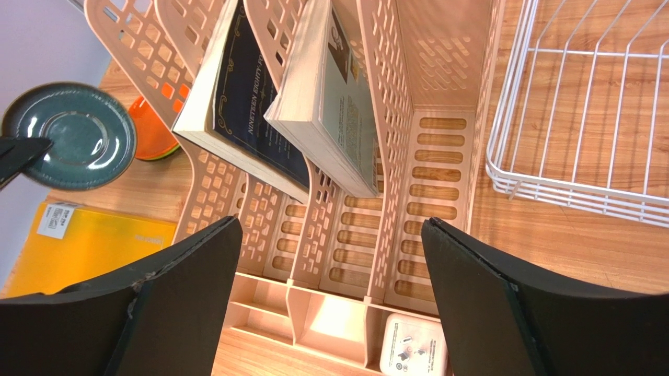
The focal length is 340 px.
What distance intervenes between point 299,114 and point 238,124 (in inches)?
2.75

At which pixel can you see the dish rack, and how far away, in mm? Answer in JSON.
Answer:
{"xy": [580, 109], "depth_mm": 392}

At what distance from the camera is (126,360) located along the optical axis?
7.0cm

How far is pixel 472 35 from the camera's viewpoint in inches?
12.33

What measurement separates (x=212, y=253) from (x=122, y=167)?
40.9 cm

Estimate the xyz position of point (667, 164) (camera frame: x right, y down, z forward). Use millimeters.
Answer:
(351, -23, 348)

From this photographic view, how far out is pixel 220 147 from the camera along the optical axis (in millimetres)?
303

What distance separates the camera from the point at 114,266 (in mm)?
508

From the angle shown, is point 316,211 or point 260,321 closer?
point 316,211

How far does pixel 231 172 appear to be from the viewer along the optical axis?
485mm

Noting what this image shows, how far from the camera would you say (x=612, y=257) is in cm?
33.5

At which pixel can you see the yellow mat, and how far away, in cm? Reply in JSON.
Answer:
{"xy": [87, 243], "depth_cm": 53.9}

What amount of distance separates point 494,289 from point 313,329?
12.93 inches

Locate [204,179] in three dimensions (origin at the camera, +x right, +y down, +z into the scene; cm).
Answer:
(-16.5, -0.9, 44.3)

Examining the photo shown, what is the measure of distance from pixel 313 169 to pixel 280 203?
124 millimetres

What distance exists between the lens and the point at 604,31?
1.366 feet

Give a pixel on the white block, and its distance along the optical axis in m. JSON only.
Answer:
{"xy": [413, 353], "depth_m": 0.304}

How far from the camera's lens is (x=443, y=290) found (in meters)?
0.121

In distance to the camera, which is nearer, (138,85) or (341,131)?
(341,131)

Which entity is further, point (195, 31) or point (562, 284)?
point (195, 31)
